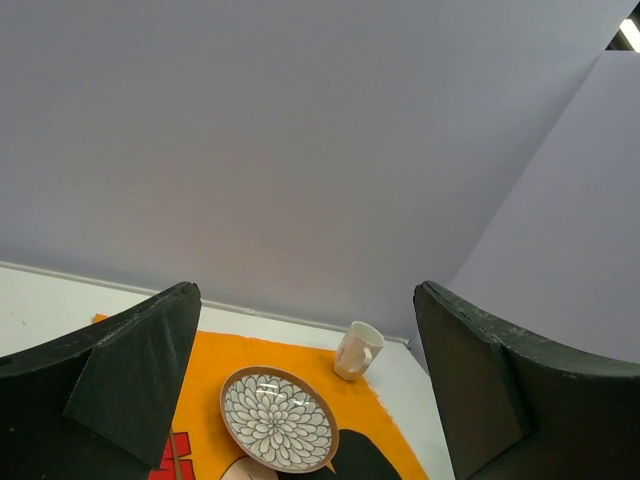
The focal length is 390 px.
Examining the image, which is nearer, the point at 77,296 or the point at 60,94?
the point at 60,94

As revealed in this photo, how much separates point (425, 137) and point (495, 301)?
1.557 ft

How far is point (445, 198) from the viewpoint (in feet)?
3.242

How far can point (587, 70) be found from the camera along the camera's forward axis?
943 millimetres

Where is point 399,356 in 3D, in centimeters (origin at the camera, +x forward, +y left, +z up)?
(108.0, -21.2, -30.6)

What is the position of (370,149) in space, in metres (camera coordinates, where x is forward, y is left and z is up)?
(0.843, -0.103, 0.208)

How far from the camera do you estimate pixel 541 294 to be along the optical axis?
36.63 inches

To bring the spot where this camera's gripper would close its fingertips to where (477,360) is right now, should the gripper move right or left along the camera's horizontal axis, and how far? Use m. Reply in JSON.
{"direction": "right", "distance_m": 0.043}

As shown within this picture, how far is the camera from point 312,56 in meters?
0.706

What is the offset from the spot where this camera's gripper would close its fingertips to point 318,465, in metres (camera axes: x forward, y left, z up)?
(0.423, 0.001, -0.308)

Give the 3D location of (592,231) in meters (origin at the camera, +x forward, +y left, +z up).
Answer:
(0.861, -0.600, 0.032)

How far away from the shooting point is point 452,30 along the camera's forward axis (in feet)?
2.541

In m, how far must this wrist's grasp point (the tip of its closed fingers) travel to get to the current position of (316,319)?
0.903

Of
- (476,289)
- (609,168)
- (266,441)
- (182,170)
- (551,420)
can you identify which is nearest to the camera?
(551,420)

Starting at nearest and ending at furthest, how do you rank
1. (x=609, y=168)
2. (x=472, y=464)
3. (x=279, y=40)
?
(x=472, y=464) → (x=279, y=40) → (x=609, y=168)

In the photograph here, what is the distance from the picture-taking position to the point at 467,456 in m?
0.101

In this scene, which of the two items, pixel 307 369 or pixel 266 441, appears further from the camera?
pixel 307 369

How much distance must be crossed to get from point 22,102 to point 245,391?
0.572 meters

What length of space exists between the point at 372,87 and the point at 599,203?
0.567 m

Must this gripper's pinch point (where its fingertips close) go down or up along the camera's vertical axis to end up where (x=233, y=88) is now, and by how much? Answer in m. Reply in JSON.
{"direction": "up", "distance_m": 0.294}

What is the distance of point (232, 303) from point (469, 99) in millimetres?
710

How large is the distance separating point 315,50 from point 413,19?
0.667ft

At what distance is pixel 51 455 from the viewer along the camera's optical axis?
71mm

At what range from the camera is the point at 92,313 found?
668 mm

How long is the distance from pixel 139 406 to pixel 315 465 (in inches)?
21.76

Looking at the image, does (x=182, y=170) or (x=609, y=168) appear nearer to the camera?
(x=182, y=170)

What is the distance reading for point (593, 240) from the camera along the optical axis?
2.815 ft
